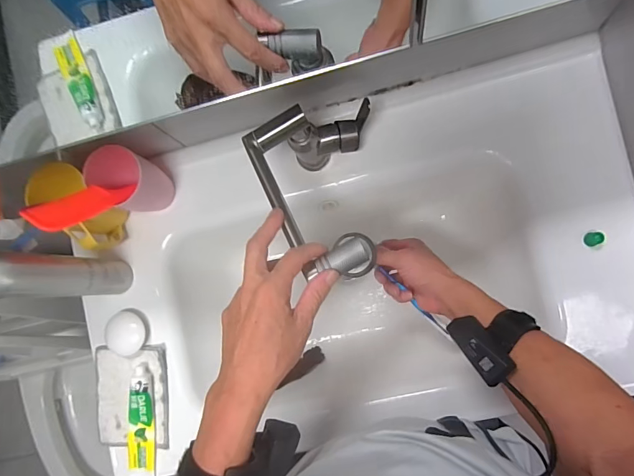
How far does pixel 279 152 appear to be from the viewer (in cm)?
59.8

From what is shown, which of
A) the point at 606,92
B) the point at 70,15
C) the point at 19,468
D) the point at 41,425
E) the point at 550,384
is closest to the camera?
the point at 550,384

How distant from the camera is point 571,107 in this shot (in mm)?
521

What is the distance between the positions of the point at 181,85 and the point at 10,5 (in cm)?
144.4

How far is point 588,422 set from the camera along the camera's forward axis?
1.038 feet

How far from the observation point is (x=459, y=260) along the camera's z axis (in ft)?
1.969

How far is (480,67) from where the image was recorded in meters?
0.550

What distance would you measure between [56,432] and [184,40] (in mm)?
1057

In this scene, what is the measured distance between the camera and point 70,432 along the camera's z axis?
1118 millimetres

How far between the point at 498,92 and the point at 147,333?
59.9 centimetres

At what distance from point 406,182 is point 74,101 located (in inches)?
20.12

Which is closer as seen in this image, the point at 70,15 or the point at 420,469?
the point at 420,469

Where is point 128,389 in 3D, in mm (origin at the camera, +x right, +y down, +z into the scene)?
(-276, 224, 594)

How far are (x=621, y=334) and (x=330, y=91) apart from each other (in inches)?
19.31

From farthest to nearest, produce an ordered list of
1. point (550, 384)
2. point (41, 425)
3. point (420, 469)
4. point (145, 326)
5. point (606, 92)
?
point (41, 425) > point (145, 326) > point (606, 92) > point (550, 384) > point (420, 469)

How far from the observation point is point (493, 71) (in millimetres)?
544

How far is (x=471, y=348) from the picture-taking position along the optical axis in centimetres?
38.4

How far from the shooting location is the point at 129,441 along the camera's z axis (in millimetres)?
587

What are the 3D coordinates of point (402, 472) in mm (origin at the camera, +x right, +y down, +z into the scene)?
(70, 193, 315)

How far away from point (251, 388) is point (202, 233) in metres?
0.349

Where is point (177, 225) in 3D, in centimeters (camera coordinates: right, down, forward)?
(-21.0, -1.6, 63.1)

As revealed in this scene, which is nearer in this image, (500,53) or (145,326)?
(500,53)

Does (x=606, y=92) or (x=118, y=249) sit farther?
(x=118, y=249)
